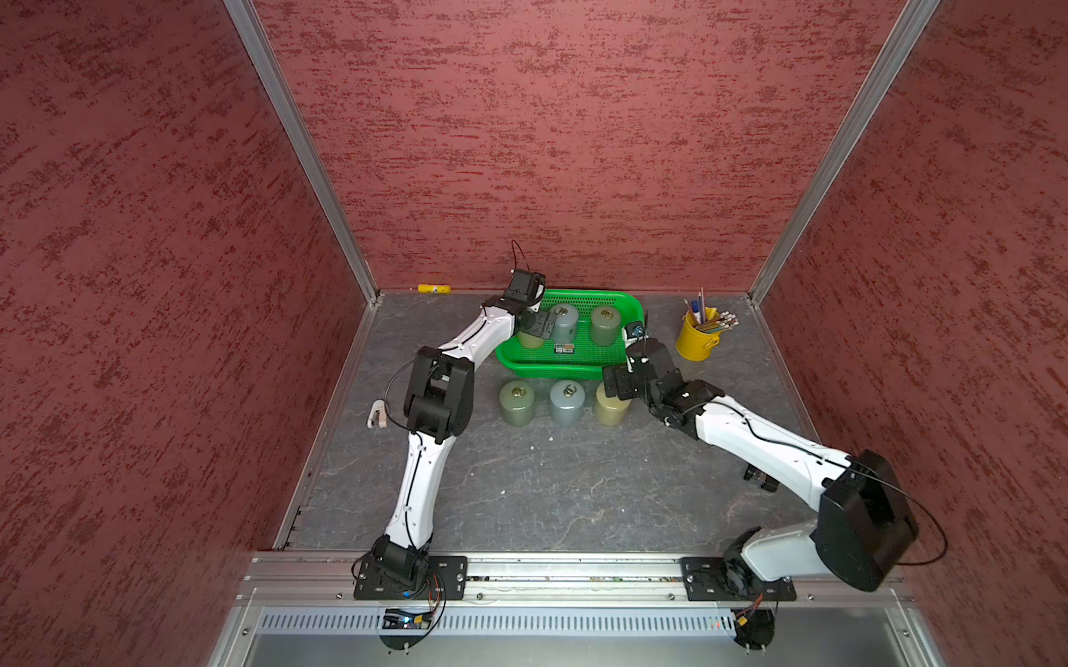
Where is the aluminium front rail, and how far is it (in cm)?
(502, 597), 74.4 cm
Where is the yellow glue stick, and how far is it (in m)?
(437, 288), 1.246 m
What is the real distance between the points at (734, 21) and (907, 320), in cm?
63.9
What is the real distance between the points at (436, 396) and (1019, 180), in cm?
90.8
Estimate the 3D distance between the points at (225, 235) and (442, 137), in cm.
46.3
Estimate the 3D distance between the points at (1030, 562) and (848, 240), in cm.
62.5
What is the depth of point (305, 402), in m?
0.94
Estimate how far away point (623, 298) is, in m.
1.09
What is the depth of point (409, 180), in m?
0.98
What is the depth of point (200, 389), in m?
0.65
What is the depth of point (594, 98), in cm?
83.1
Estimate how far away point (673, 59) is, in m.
0.78
